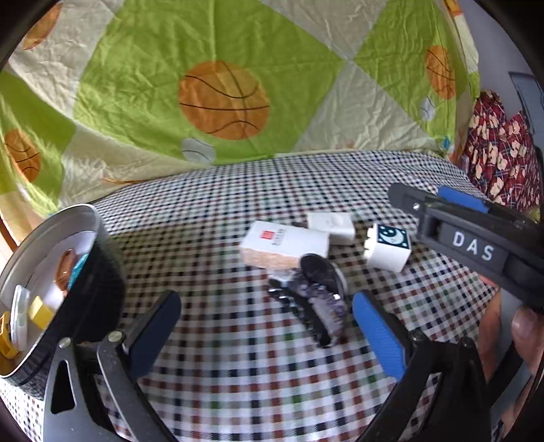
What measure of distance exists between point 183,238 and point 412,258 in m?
0.265

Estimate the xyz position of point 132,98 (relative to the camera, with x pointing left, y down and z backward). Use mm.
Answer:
(228, -229, -245)

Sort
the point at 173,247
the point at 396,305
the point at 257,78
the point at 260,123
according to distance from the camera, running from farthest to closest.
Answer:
1. the point at 260,123
2. the point at 257,78
3. the point at 173,247
4. the point at 396,305

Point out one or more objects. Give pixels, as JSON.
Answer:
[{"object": "red patterned fabric", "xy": [500, 150]}]

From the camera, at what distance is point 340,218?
0.211 m

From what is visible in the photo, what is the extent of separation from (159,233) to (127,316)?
0.398 ft

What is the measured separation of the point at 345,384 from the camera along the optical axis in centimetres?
10.6

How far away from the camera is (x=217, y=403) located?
0.102 m

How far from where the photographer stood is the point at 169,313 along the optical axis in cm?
8.8

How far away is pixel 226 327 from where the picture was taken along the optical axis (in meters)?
0.149

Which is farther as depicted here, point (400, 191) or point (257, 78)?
point (257, 78)

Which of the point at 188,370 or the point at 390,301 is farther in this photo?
the point at 390,301

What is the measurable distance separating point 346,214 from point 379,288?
8.9cm

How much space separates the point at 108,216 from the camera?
29.6 centimetres

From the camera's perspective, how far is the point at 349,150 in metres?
0.411

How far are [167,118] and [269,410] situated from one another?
409 millimetres

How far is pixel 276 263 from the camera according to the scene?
18.3cm

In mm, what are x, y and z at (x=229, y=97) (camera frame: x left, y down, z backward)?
(62, -227, -293)
